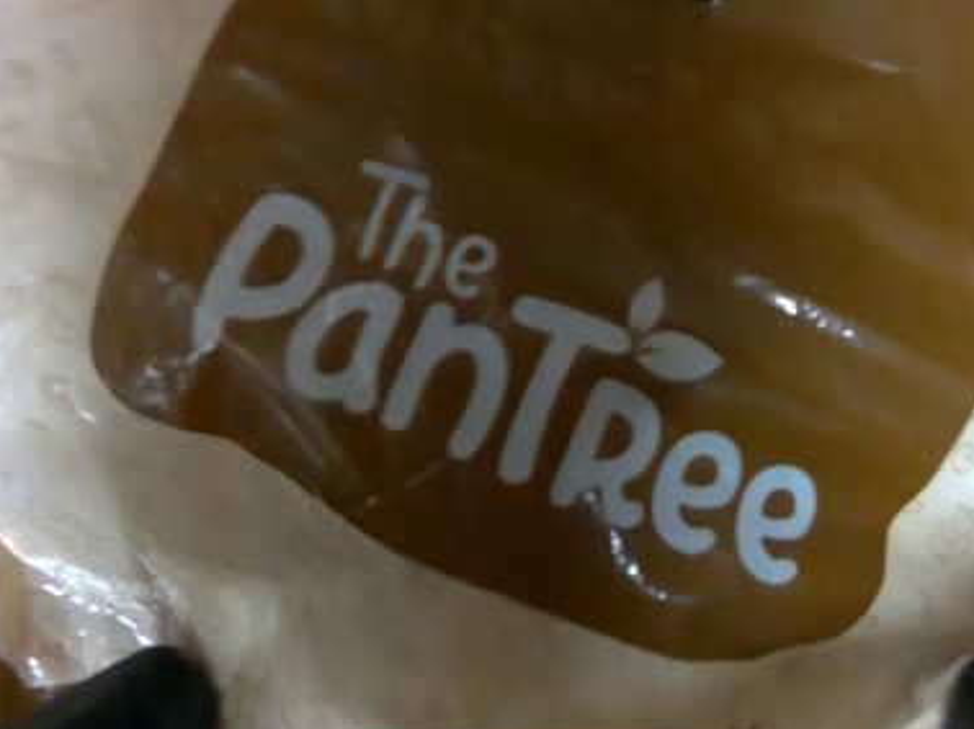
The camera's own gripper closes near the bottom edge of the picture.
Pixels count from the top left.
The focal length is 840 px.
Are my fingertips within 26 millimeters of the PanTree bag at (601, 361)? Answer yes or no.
no
